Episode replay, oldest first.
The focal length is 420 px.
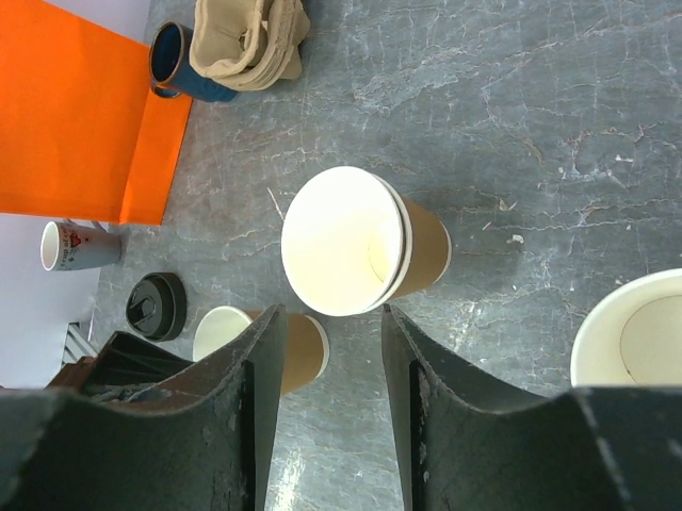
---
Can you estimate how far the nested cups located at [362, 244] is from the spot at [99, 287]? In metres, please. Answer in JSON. {"answer_m": 0.536}
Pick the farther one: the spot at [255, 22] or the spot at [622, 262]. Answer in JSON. {"answer": "spot at [255, 22]"}
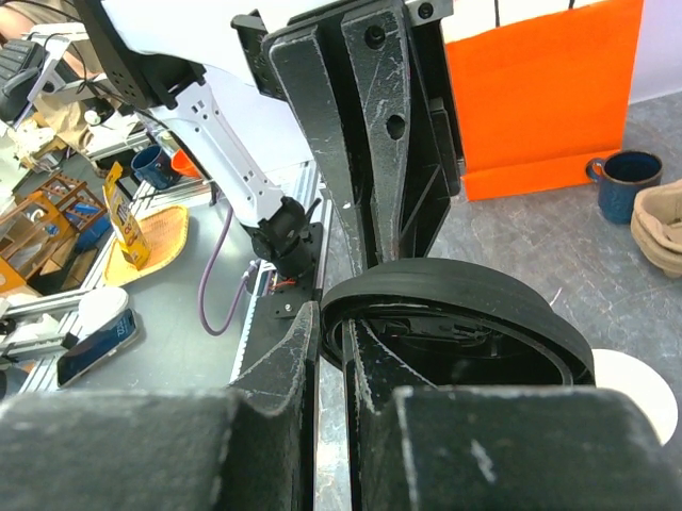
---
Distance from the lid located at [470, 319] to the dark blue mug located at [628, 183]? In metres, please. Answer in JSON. {"answer_m": 0.508}
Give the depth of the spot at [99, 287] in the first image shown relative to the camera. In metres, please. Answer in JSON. {"answer_m": 0.670}
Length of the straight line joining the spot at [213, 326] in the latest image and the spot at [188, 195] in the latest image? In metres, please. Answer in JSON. {"answer_m": 0.442}
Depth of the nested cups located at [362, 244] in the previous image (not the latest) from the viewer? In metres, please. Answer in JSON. {"answer_m": 0.326}
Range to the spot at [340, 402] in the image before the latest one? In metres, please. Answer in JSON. {"answer_m": 0.369}
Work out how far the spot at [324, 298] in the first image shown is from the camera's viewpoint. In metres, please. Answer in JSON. {"answer_m": 0.256}
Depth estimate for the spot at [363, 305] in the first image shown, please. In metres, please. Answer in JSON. {"answer_m": 0.236}
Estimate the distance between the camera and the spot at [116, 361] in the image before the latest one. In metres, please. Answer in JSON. {"answer_m": 0.282}
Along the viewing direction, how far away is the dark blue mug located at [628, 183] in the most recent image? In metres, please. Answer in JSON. {"answer_m": 0.494}
